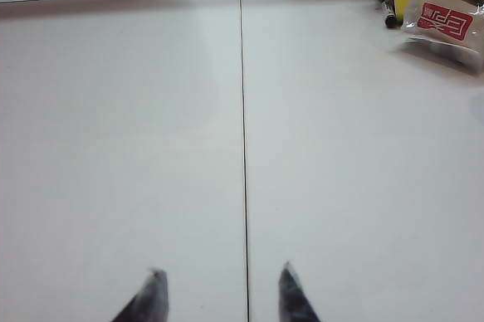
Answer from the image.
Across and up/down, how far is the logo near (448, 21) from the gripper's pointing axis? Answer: right 21.1 centimetres, down 4.1 centimetres
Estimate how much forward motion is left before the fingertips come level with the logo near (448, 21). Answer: approximately 36.2 centimetres
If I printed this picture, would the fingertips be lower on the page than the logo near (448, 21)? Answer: yes
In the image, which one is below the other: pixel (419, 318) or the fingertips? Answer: pixel (419, 318)
